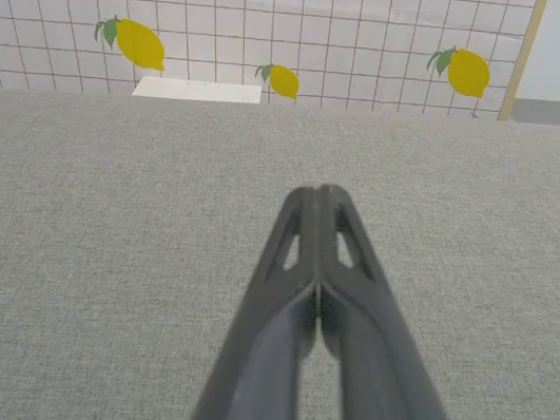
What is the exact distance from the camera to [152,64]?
90.5cm

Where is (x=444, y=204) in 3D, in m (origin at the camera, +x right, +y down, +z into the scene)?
(0.103, -0.004, 0.325)

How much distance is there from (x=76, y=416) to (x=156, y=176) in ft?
0.53

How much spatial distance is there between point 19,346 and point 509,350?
0.710 ft

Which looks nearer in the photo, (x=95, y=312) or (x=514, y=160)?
(x=95, y=312)

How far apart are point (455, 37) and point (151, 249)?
29.56 inches

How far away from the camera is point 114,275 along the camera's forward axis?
26.2 cm

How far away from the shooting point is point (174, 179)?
33.0 centimetres

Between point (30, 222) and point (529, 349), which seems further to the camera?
point (30, 222)

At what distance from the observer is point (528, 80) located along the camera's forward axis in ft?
3.57

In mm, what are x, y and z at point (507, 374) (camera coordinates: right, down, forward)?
(100, 72, 231)

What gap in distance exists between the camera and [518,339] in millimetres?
246

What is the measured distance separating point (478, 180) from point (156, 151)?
8.63 inches

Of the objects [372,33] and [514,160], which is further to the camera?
[372,33]

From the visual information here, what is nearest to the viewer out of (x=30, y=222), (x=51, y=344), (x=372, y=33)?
(x=51, y=344)

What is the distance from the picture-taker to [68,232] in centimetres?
28.5

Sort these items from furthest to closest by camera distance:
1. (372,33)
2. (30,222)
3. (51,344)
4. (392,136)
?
(372,33), (392,136), (30,222), (51,344)

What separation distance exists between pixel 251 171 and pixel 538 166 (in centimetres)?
20.8

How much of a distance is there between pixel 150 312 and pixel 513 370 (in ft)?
0.54

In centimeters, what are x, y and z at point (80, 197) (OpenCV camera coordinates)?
(-11.7, -0.8, 30.9)

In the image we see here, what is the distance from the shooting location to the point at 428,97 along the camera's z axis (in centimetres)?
92.6

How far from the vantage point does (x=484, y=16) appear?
829 millimetres

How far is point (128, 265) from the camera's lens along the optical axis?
0.880 feet
